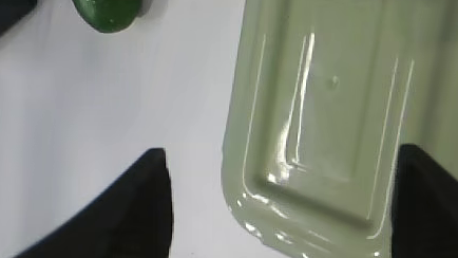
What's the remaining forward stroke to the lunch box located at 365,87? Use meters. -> 0.072
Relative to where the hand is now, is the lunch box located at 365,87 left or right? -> right
